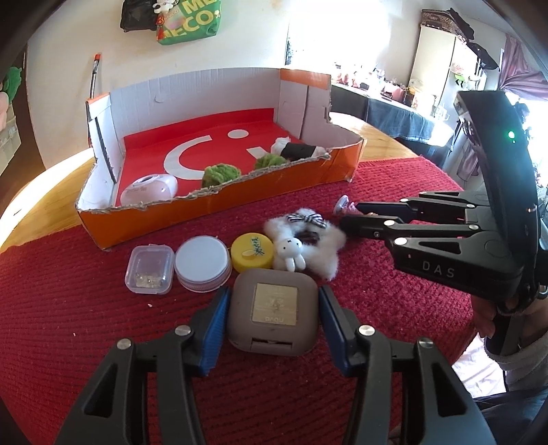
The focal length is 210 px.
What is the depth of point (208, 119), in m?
0.273
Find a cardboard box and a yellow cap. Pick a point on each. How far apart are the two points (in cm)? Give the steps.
Cardboard box: pixel (297, 96), depth ≈ 25.4 cm
Yellow cap: pixel (252, 251), depth ≈ 13.2 cm
Gap in the image plane ≈ 21.8 cm
Depth gap = 25.4 − 13.2 = 12.2 cm
Distance = √(gap in the image plane² + depth gap²) = √(21.8² + 12.2²) = 25.0 cm
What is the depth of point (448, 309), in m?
0.121
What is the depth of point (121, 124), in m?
0.204
